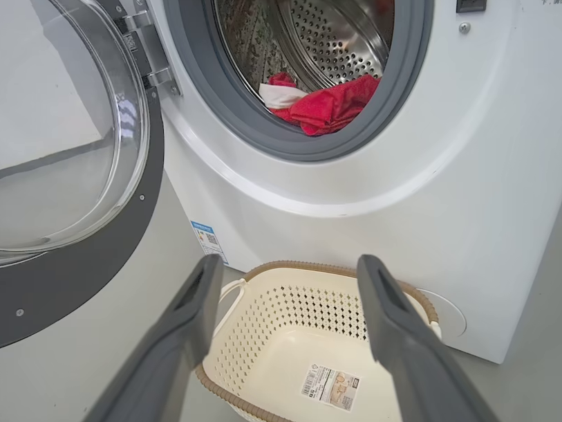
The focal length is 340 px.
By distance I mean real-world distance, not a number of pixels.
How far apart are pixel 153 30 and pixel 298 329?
0.53 metres

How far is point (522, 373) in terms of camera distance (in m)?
0.47

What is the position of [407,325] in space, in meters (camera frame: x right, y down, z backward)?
(0.028, 0.026, -0.075)

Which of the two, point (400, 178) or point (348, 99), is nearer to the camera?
point (400, 178)

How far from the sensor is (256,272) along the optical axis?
552mm

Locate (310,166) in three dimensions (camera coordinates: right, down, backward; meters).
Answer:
(0.040, -0.061, -0.480)

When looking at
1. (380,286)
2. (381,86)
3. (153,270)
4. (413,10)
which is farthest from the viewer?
(153,270)

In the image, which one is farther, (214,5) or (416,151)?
(214,5)

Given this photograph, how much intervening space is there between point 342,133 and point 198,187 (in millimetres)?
314

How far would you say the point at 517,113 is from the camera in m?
0.29

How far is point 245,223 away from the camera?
613 mm

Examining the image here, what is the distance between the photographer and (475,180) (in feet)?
1.12

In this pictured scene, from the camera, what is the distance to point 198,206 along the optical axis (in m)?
0.67

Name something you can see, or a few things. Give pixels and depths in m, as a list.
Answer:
- clothes (328, 106): 0.481 m

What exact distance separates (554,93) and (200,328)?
0.32 m

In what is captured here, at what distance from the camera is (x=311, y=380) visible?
526mm

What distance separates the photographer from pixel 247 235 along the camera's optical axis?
0.63 m

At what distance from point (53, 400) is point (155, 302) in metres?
0.26
